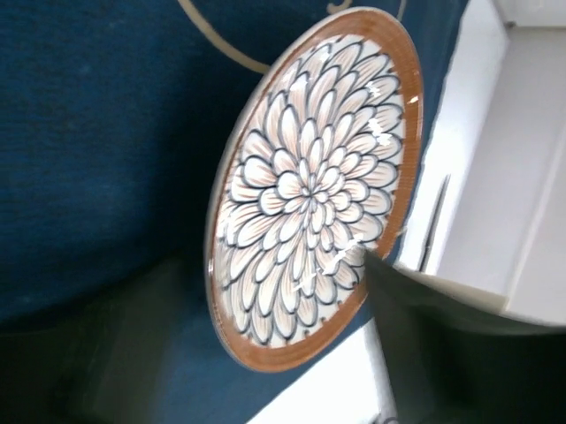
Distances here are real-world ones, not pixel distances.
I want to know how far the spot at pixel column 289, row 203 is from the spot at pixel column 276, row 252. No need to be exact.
It's about 3 cm.
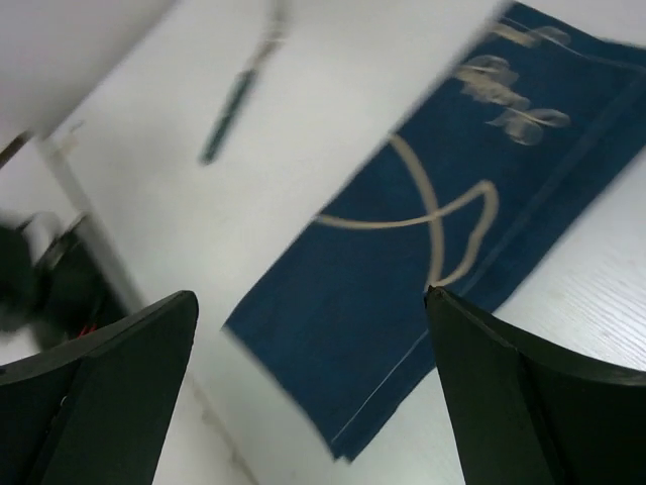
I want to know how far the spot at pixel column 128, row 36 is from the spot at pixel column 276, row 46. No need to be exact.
It's about 26 cm.
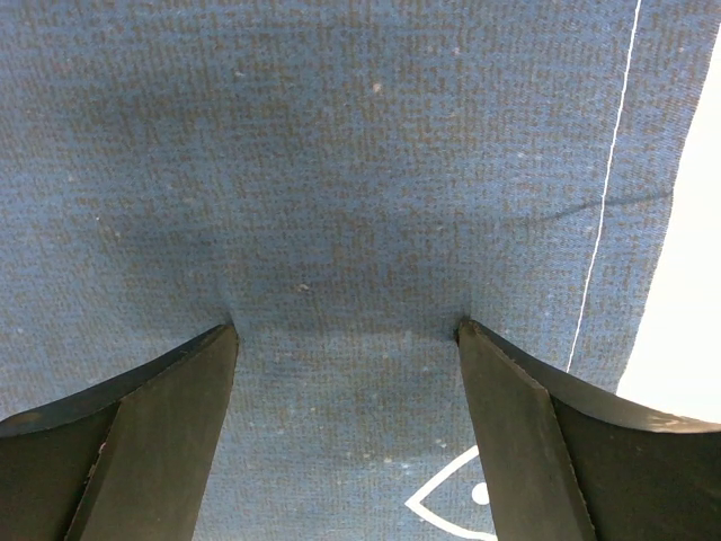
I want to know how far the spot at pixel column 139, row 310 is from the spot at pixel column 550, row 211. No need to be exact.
It's about 13 cm.
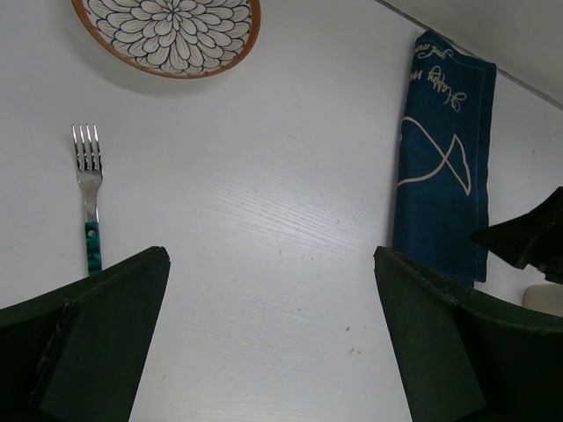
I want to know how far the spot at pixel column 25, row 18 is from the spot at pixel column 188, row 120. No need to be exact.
It's about 19 cm.
